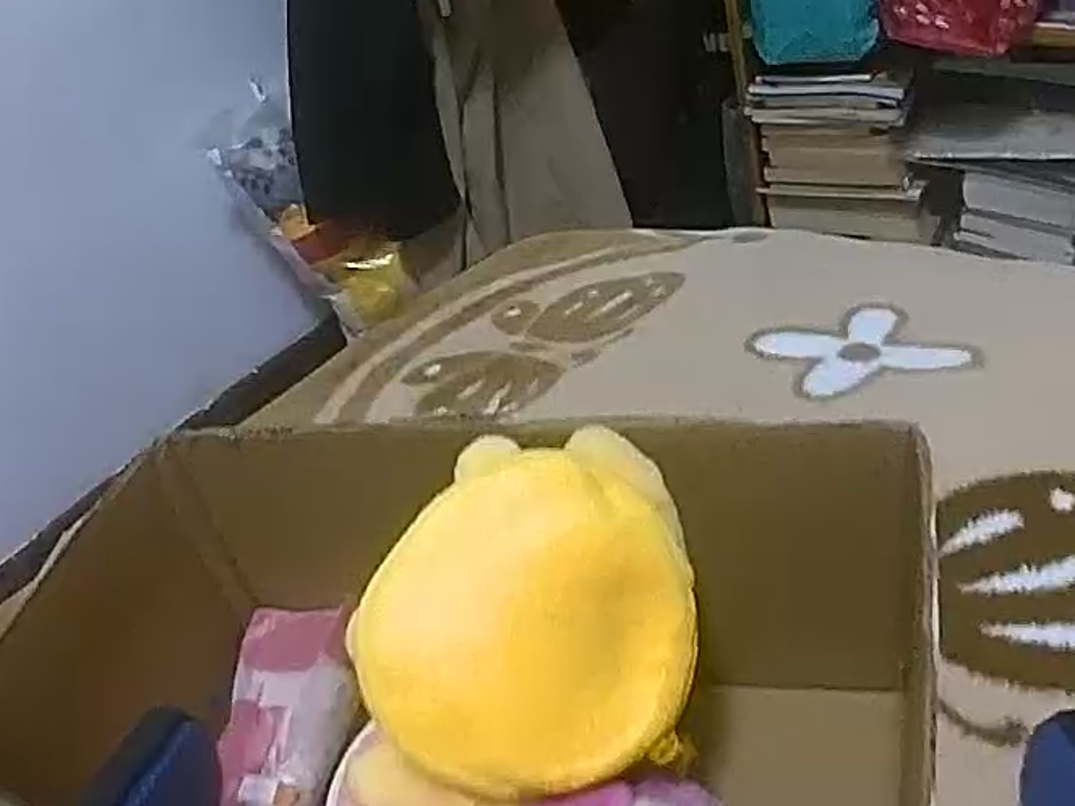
From where the picture was taken, the fuzzy yellow plush dog is about 0.219 metres away.
Side to side, the width of the fuzzy yellow plush dog is about 0.082 metres.
Measured from the camera, the cardboard box is 0.268 metres away.
